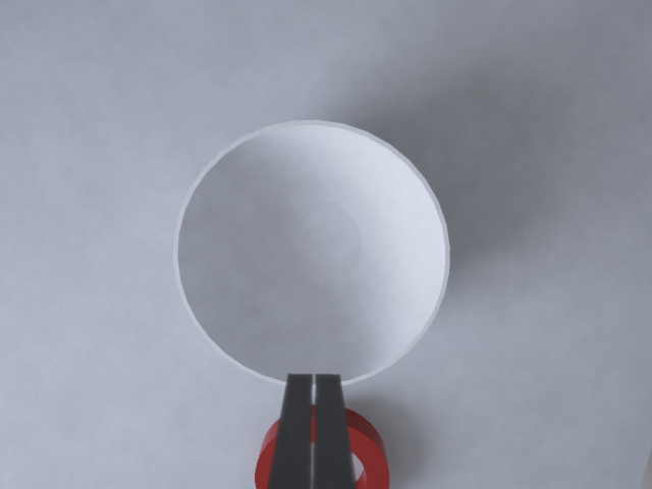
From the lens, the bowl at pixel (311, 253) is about 31.7 cm away.
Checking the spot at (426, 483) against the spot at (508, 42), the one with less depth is the spot at (508, 42).
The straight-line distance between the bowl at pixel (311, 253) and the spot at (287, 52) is 15.0 cm.
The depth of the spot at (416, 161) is 30.4 cm.
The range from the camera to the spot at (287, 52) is 28.9 cm.
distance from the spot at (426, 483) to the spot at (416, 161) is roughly 29.0 cm
